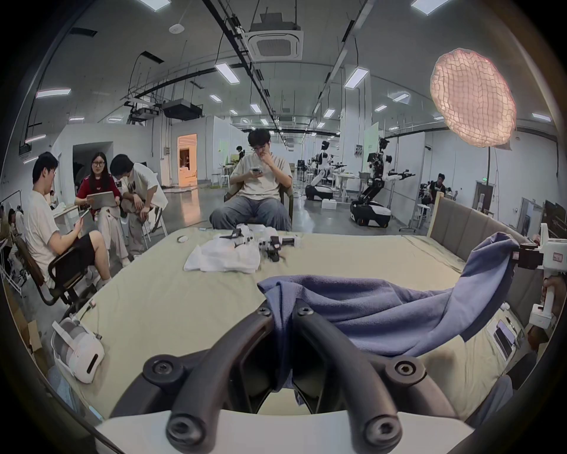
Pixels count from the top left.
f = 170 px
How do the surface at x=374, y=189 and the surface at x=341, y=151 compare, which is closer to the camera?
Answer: The surface at x=374, y=189
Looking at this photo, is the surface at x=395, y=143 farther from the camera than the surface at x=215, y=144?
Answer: No
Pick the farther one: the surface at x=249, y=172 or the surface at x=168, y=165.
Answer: The surface at x=168, y=165
